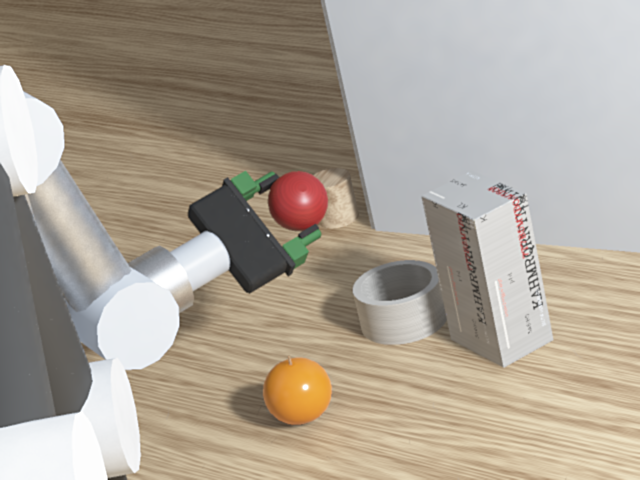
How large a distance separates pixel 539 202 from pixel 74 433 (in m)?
1.047

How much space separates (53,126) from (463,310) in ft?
1.575

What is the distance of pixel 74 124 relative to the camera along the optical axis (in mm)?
3062

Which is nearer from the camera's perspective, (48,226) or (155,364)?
(48,226)

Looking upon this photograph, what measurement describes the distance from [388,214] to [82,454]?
1.095 meters

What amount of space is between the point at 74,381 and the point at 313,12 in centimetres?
134.4

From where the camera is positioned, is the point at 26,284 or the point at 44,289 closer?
the point at 26,284

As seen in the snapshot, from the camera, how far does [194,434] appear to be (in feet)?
7.541

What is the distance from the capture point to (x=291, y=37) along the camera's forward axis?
3.174 m

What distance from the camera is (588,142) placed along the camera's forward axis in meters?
2.399

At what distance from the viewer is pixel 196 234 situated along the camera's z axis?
2.695 metres

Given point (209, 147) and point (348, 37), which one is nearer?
point (348, 37)

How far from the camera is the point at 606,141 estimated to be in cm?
238.7

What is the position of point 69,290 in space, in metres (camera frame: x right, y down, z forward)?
(-0.240, 0.048, 2.180)

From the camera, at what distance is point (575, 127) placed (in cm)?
239.7

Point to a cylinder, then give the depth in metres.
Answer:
(338,198), 2.617 metres

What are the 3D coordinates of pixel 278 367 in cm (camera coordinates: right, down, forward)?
(-4.1, 12.6, 225.8)

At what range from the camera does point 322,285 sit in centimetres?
251.9
